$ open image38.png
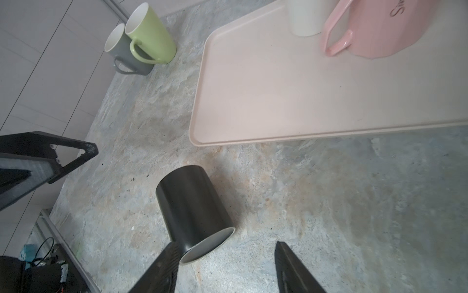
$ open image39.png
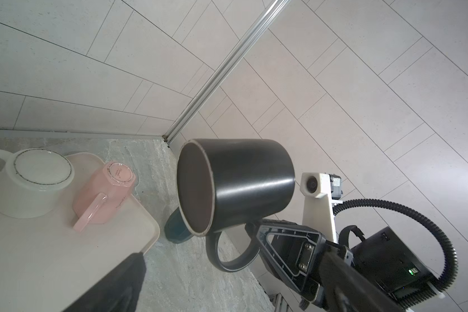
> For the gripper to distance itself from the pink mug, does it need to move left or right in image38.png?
Left.
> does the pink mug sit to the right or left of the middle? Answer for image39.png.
Left.
